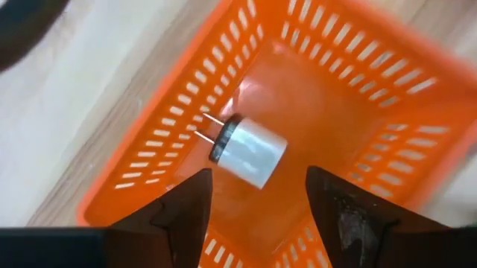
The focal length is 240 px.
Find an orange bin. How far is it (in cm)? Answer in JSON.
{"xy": [339, 112], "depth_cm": 15.0}
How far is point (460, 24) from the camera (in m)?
0.142
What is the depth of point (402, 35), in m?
0.093
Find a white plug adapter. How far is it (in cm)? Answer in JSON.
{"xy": [250, 149], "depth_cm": 12.6}
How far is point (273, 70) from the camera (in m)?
0.155
